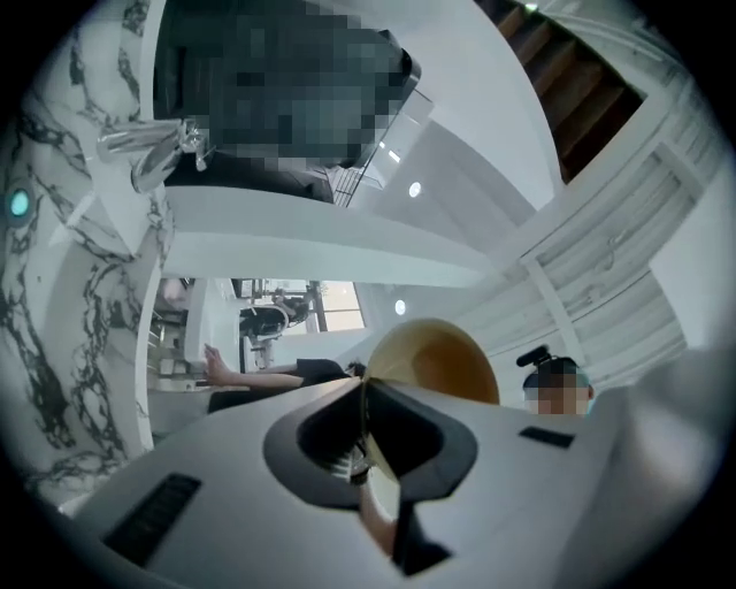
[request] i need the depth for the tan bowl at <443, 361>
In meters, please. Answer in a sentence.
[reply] Along the camera's viewing axis, the tan bowl at <443, 361> is 0.142 m out.
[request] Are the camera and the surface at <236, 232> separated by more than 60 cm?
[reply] No
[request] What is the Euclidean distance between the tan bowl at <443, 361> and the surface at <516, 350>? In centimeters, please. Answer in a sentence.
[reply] The vector from the tan bowl at <443, 361> to the surface at <516, 350> has a length of 178.2 cm.
